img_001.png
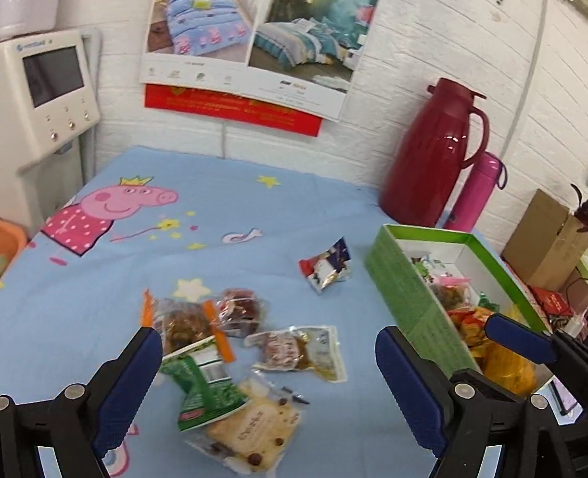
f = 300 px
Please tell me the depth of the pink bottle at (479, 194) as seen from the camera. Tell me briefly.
Approximately 20.4 in.
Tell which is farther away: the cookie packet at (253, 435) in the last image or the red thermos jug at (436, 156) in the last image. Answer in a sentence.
It's the red thermos jug.
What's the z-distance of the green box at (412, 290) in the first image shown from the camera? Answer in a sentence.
That's 12.4 in.
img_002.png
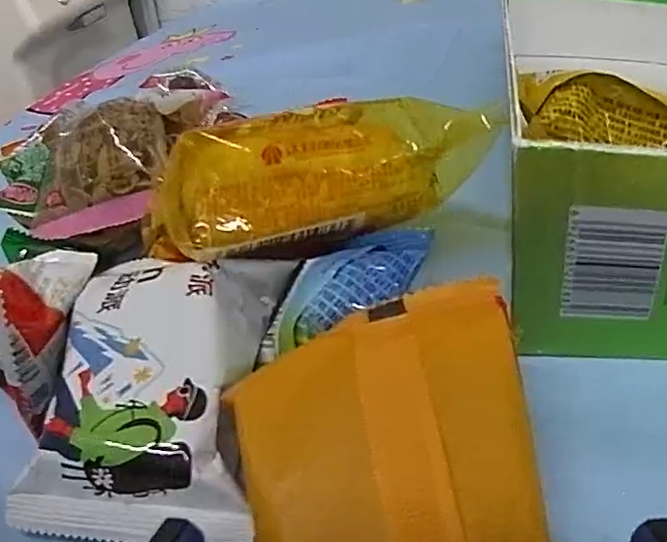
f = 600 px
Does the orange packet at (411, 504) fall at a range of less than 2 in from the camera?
no
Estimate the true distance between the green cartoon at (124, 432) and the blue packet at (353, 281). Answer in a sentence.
The distance is about 2.8 in.
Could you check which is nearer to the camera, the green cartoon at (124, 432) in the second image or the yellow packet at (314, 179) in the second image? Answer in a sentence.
It looks like the green cartoon is nearer.
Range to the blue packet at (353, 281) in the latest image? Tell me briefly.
Looks like 6.3 in.
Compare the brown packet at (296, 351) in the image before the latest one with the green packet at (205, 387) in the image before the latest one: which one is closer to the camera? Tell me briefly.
The green packet.
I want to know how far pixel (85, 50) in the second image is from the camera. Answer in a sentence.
The camera is 28.8 in from pixel (85, 50) in the second image.
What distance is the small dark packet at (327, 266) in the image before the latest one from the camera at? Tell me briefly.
Estimated at 13.6 in.
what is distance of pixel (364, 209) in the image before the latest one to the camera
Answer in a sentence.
Pixel (364, 209) in the image before the latest one sits about 22.3 in away.
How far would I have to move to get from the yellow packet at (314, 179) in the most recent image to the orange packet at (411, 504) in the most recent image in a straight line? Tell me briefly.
About 3.8 in, straight-line.
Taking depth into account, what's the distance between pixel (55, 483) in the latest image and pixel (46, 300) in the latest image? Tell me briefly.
Close to 2.3 in.
